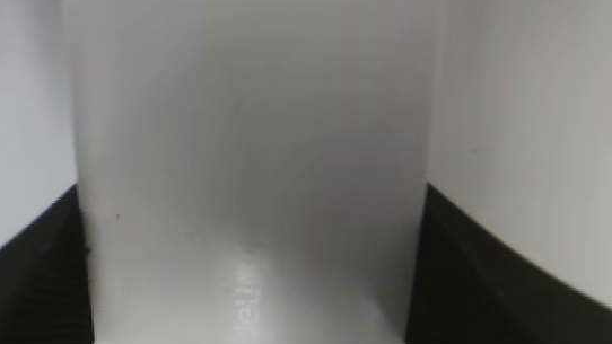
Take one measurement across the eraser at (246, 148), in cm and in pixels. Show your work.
True size ≈ 6.0 cm
Edges: (76, 148), (427, 148)
Size in the image = 427 − 76 = 351 px
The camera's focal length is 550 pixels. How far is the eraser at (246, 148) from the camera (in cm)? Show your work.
Distance = focal length × true size / size in the image = 550 × 6.0 / 351 = 9.4 cm
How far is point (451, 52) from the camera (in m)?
0.154
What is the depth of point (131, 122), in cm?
9.1
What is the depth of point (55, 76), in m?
0.151
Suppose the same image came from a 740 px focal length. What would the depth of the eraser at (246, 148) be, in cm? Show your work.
Distance = focal length × true size / size in the image = 740 × 6.0 / 351 = 12.6 cm
